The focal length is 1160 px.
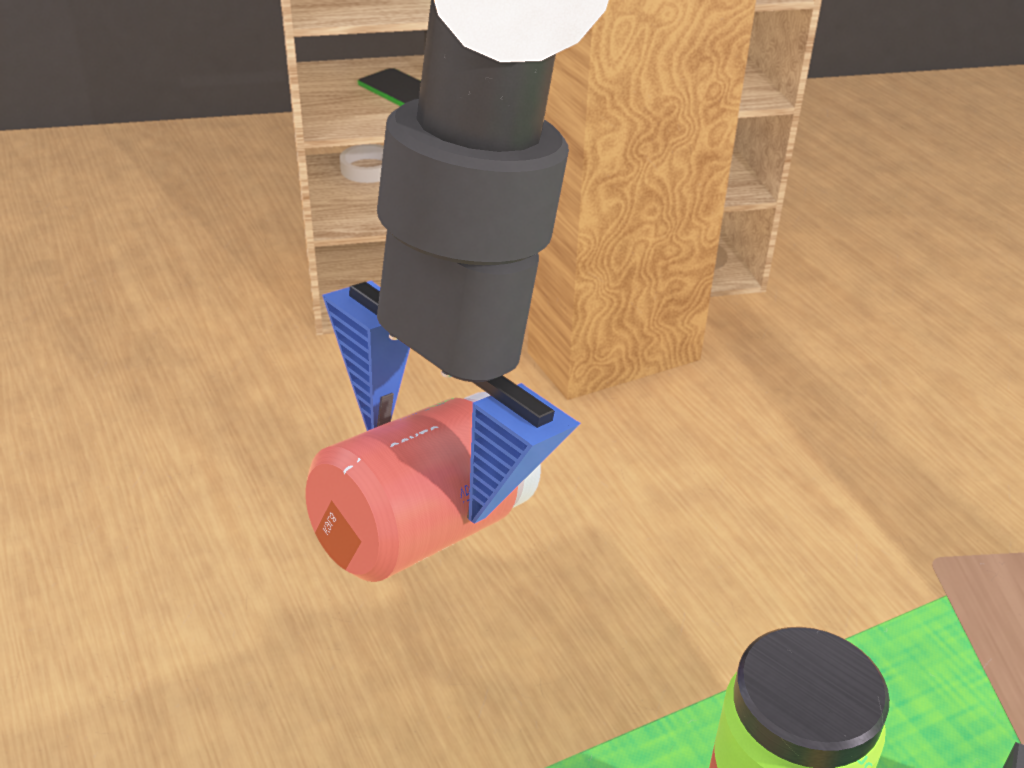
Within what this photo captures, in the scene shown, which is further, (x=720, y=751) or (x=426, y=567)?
(x=426, y=567)

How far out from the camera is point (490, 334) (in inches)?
18.15

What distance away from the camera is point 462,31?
39.2 centimetres

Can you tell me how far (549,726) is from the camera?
1.296 metres

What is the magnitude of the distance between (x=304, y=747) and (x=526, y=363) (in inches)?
29.23

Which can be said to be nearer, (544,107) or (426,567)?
(544,107)

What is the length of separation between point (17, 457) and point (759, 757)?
1433mm

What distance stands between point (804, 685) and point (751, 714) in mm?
24

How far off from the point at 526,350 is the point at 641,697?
0.673 m

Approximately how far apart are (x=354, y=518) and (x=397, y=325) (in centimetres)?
8.6

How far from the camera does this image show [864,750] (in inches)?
16.36

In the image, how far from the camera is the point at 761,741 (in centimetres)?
42.1

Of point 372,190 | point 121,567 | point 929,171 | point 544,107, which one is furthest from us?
point 929,171

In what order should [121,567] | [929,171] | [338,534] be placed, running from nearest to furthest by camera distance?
[338,534] < [121,567] < [929,171]

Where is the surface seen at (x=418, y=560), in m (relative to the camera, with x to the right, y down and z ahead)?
(-0.042, 0.078, 0.514)

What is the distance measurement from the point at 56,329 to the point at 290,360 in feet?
1.289

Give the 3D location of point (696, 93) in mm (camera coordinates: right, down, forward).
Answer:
(242, -380, 1515)

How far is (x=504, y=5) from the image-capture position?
0.389m

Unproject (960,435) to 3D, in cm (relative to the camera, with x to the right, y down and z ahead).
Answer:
(66.1, 7.6, 170.5)

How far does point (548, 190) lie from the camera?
0.438 m

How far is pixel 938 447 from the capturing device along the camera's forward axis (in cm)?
168.3

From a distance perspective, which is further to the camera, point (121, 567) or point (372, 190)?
point (372, 190)

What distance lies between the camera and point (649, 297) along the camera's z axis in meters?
1.695
